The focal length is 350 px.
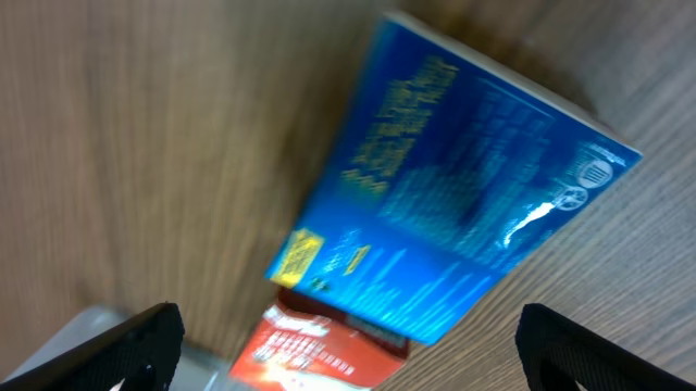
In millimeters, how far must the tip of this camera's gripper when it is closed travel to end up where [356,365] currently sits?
94

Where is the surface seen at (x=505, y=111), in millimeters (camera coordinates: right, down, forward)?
(44, -23, 97)

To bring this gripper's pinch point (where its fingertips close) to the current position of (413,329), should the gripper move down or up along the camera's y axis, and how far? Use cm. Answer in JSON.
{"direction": "down", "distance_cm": 2.4}

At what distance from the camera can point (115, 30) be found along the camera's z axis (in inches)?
5.38

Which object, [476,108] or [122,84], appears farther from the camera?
[122,84]

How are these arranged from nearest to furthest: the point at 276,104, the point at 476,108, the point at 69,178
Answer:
the point at 476,108, the point at 276,104, the point at 69,178

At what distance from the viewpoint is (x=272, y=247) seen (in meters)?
0.18

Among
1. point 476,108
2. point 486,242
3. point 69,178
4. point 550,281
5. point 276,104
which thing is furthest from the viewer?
point 69,178

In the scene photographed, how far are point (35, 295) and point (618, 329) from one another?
367 mm

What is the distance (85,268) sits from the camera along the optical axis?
22.5 cm

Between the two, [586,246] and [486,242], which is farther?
[586,246]

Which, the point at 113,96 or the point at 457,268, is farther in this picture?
the point at 113,96

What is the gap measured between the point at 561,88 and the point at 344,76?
75 mm

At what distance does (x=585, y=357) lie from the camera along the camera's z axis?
0.225ft

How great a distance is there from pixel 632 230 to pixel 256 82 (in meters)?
0.16

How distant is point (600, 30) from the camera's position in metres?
0.11

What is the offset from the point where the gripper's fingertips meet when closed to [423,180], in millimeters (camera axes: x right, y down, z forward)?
(25, -39, 16)

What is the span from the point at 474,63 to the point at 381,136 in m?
0.03

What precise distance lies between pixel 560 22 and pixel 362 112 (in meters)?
0.07

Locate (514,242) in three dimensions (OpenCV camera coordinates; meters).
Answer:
(0.057, 0.016, 0.117)

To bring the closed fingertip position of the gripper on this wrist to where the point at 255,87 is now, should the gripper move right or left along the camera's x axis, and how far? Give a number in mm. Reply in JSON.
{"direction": "left", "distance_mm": 35}

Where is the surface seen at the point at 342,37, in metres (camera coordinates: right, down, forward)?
(-0.001, -0.055, 0.123)

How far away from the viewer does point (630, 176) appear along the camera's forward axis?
12.9 cm

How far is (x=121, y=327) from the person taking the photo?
0.249 feet

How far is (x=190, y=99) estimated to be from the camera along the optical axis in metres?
0.15

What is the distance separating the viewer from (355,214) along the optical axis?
122 millimetres

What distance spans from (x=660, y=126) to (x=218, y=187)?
17.6 centimetres
